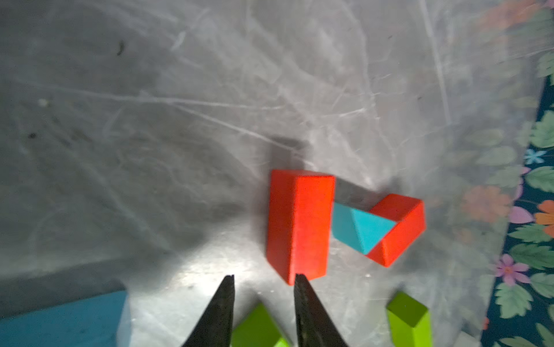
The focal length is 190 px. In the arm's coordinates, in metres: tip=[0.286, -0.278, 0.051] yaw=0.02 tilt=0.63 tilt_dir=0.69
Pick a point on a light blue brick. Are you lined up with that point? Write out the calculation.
Light blue brick: at (59, 321)
Where the gripper would land if it went straight down: (243, 251)
Offset right in the picture ≈ -0.082 m
Offset up in the picture ≈ -0.003 m
Picture right, in the arm's axes = (cos(yaw), sin(yaw)) = (cos(0.02), sin(0.02)) = (1.000, 0.020)
Picture up, in the arm's axes = (-sin(yaw), cos(yaw)) = (-0.020, 1.000)
Move = offset right × picture right + offset up × picture up = -0.082 × (1.000, 0.020) + (-0.003) × (-0.020, 1.000) = (-0.082, -0.005) m
Target = tip + move = (0.286, -0.278) + (-0.082, -0.005) = (0.204, -0.283) m
Length of the move = √((-0.082)² + (-0.005)²) = 0.082 m
Lined up (within 0.02 m)? 0.082 ≥ 0.02, so no
